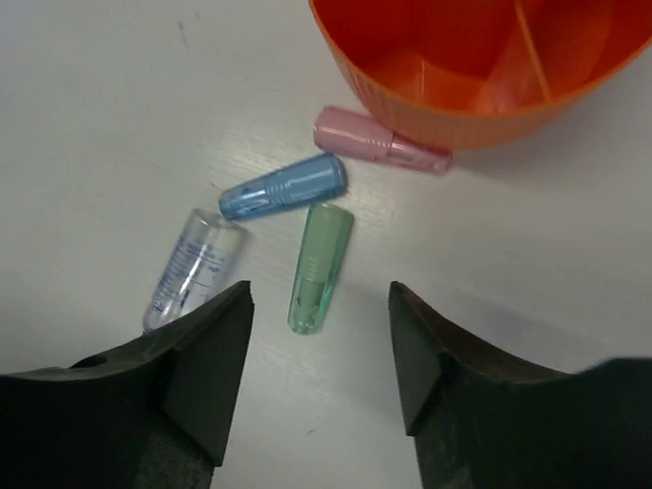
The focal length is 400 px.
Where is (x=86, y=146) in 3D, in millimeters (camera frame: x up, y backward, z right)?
(71, -295, -186)

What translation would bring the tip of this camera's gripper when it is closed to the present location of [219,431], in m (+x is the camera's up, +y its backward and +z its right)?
(-0.033, 0.040, -0.026)

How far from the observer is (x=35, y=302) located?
1.005 feet

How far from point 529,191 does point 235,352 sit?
19.3cm

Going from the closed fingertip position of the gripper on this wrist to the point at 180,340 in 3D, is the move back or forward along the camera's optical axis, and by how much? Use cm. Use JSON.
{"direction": "back", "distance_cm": 6.0}

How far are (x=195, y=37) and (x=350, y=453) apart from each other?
0.300 meters

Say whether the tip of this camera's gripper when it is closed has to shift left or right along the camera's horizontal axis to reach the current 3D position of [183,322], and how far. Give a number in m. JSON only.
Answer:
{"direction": "left", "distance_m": 0.033}

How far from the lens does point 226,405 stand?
115 millimetres

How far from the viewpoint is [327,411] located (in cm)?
26.1

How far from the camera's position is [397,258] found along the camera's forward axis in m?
0.250

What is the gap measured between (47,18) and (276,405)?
0.333 meters

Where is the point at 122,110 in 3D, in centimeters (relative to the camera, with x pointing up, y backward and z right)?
(9.5, -28.8, -15.4)

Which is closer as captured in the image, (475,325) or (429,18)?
(429,18)

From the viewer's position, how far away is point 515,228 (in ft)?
0.773

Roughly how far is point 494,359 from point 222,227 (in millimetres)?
207

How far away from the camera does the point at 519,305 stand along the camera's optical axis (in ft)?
0.773

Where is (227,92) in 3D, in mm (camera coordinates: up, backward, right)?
(102, -271, -73)

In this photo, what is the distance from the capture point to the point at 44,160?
303 mm

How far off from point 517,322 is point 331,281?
114 millimetres

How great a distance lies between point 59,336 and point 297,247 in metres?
0.203

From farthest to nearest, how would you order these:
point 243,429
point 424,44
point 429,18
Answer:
point 243,429 → point 424,44 → point 429,18

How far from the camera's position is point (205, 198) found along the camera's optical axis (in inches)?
10.86

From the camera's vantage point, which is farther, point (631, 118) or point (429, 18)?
point (631, 118)

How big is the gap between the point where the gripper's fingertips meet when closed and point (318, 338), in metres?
0.121

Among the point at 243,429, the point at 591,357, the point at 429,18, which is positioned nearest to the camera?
the point at 429,18

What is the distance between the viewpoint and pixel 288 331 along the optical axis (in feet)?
0.871

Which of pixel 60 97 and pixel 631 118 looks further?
pixel 60 97
